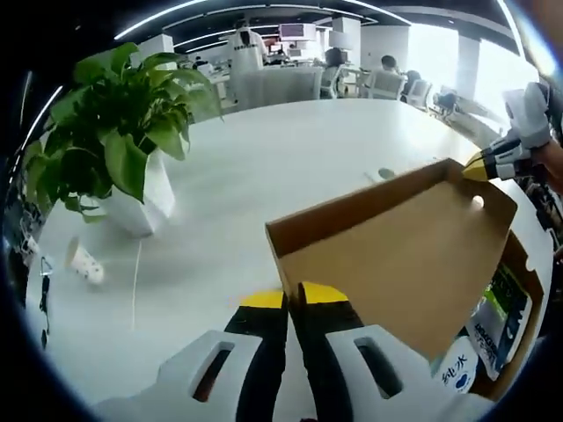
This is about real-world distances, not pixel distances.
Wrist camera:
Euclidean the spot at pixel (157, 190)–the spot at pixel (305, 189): 259 mm.
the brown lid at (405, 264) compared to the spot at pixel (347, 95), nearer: The brown lid at (405, 264).
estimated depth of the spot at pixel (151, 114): 181 mm.
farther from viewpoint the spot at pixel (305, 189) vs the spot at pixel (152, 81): The spot at pixel (305, 189).
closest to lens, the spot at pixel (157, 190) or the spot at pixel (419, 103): The spot at pixel (157, 190).
